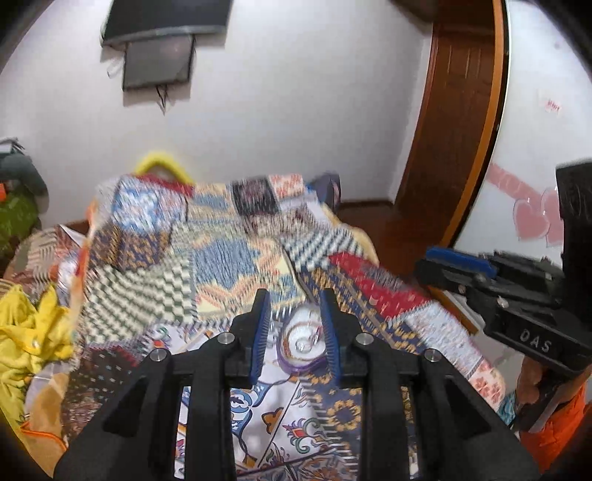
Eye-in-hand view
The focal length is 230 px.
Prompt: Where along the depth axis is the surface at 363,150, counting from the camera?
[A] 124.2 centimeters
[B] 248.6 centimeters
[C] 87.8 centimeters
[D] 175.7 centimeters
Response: D

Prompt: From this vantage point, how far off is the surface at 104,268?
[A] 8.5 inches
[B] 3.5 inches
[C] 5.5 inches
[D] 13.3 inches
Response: D

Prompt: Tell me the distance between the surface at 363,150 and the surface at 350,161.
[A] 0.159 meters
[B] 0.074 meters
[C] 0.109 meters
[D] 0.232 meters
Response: A

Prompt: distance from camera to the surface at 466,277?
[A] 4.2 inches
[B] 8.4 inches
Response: A

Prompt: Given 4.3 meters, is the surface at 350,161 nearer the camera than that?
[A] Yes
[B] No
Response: A

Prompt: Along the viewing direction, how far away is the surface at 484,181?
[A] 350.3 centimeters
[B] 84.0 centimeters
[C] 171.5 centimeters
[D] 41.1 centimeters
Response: B

